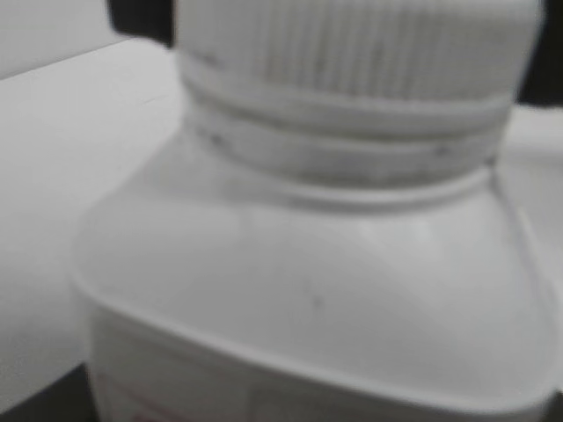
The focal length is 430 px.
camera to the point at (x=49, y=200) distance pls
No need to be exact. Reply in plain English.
It's 0.22 meters away.
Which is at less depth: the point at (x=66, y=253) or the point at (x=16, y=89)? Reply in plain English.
It's the point at (x=66, y=253).
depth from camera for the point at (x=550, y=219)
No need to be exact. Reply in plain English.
It's about 0.23 meters away.
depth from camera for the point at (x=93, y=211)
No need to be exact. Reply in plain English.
I'd estimate 0.22 meters.
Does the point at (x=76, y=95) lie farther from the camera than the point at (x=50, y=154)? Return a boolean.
True
